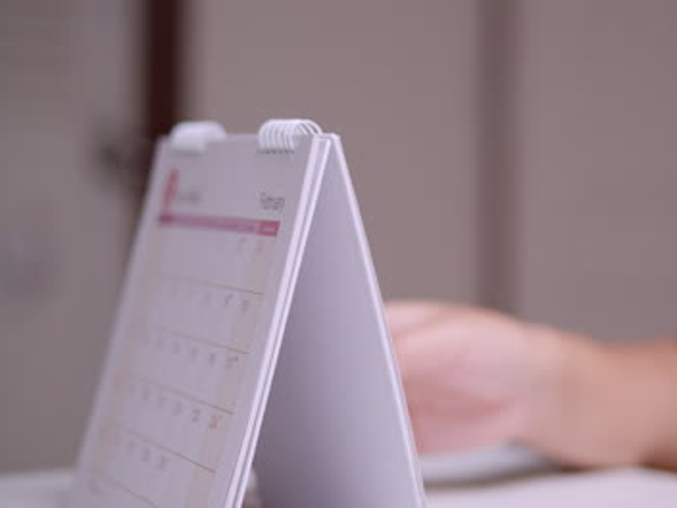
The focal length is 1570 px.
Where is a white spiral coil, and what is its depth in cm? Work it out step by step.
Location: (283, 133)
Edges: (258, 141), (318, 126)
Size in pixels = √((318 - 258)² + (141 - 126)²) = 62 px
True size ≈ 3.0 cm
Distance = focal length · true size / size in pixels = 1570 · 3.0 / 62 = 76.0 cm
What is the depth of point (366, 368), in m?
0.753
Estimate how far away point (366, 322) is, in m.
0.748
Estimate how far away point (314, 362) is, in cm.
78.4
